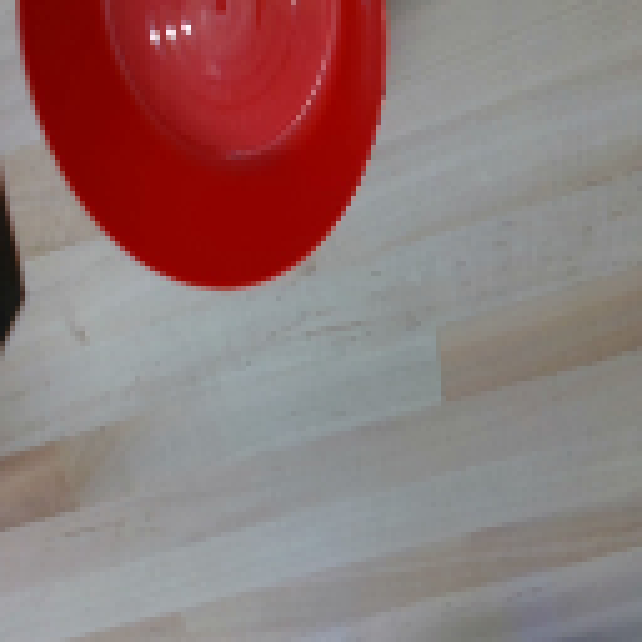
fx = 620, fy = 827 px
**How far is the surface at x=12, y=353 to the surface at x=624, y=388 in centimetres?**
Straight-line distance, the surface at x=12, y=353 to the surface at x=624, y=388: 30.4 cm.

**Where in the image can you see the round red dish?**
x=213, y=127

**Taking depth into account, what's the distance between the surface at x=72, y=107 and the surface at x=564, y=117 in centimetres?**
The straight-line distance between the surface at x=72, y=107 and the surface at x=564, y=117 is 19.6 cm.

